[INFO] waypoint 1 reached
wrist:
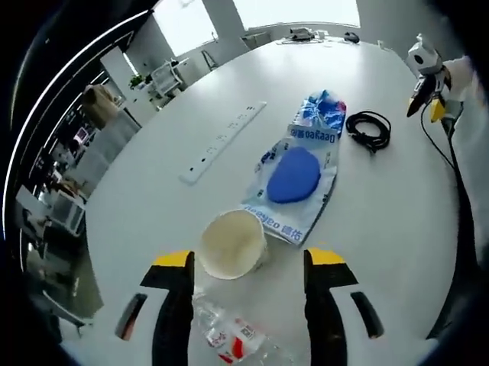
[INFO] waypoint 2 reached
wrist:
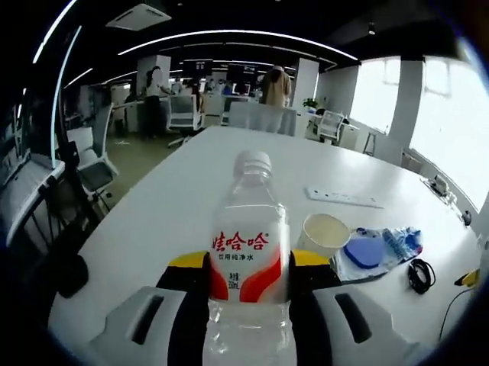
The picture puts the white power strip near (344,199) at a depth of 407 millimeters.
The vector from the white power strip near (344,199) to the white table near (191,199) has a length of 407 millimeters.
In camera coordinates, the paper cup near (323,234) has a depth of 221 millimeters.
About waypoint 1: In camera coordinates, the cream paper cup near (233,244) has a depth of 175 millimeters.
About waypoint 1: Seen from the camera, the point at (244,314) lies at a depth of 161 millimeters.
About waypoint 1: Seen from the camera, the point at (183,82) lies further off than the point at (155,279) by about 2437 millimeters.
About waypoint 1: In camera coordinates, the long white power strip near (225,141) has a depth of 362 millimeters.
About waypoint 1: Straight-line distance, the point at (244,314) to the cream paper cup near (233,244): 107 millimeters.
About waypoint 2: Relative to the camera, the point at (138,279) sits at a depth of 162 millimeters.
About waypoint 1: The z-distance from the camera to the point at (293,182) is 241 millimeters.
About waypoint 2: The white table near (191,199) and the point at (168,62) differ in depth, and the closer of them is the white table near (191,199).
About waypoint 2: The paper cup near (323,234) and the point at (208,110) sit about 4859 millimeters from each other.
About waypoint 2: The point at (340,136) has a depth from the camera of 2804 millimeters.
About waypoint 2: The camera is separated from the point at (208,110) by 4371 millimeters.
